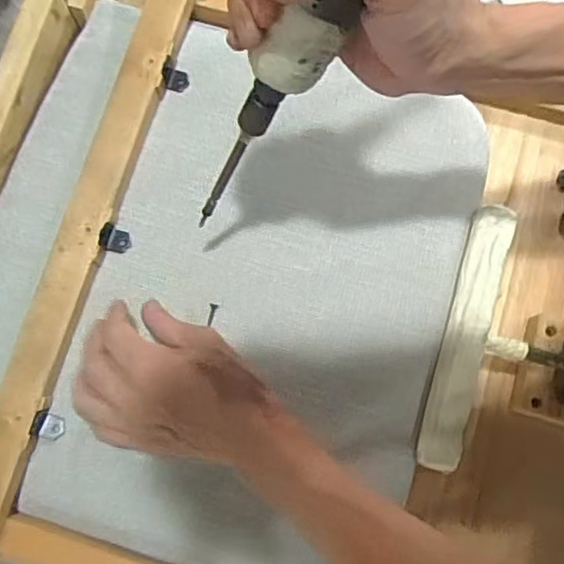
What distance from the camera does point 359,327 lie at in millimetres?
451

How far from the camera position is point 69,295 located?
44.3 centimetres

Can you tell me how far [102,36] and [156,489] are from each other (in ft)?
1.274

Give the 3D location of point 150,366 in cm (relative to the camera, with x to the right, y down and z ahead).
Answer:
(-8.0, 5.2, 35.2)

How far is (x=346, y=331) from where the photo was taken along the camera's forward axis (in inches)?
17.74

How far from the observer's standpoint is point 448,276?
45.5 centimetres

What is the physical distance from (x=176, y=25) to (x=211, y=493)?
0.377 m

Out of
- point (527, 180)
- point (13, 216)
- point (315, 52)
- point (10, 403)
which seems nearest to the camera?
point (315, 52)

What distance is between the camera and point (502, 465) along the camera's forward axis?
19.19 inches

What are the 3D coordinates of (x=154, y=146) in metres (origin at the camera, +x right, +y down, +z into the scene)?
(-0.106, -0.112, 0.492)

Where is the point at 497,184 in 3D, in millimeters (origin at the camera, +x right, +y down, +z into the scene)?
(200, -90, 545)

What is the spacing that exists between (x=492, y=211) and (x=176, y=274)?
255mm

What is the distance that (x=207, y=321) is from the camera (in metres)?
0.449

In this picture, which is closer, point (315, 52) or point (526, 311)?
point (315, 52)

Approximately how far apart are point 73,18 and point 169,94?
0.431 feet

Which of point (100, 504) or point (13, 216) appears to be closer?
point (100, 504)

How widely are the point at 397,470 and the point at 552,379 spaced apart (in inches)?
6.17

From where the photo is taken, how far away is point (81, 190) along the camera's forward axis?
1.531ft

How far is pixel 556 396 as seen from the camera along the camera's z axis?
47.3 centimetres

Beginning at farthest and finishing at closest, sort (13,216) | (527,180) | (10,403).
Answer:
1. (527,180)
2. (13,216)
3. (10,403)

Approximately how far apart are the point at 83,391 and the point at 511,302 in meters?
0.365

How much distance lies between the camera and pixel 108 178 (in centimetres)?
46.6

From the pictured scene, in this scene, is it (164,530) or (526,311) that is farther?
(526,311)
